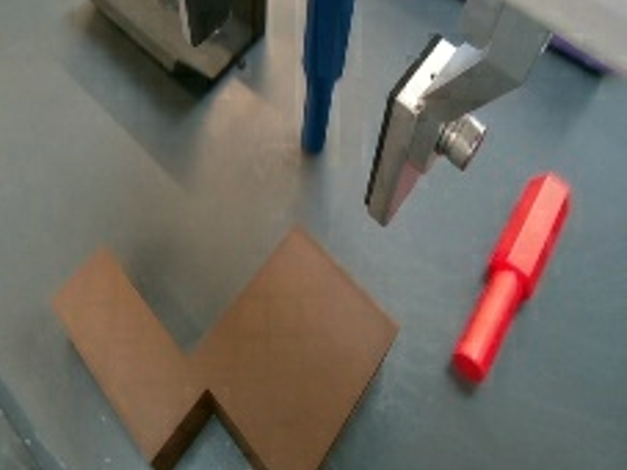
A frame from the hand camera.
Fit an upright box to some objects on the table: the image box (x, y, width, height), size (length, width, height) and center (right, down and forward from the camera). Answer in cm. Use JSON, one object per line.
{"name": "red plastic peg", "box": [453, 174, 119, 208], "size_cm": [10.2, 2.3, 2.0], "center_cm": [10.1, 0.9, 23.7]}

